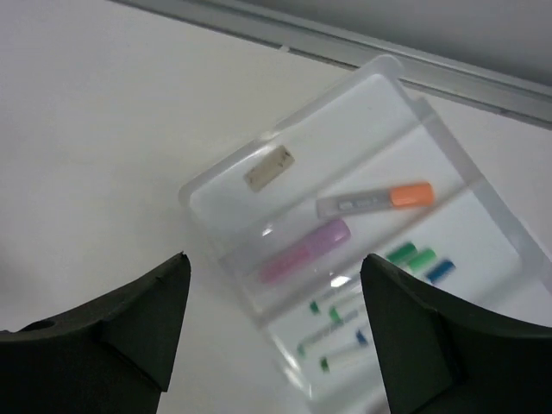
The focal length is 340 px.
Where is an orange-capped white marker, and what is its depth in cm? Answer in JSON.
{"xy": [417, 194], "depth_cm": 35.0}
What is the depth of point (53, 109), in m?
0.39
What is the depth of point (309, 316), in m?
0.35
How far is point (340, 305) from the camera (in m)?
0.35
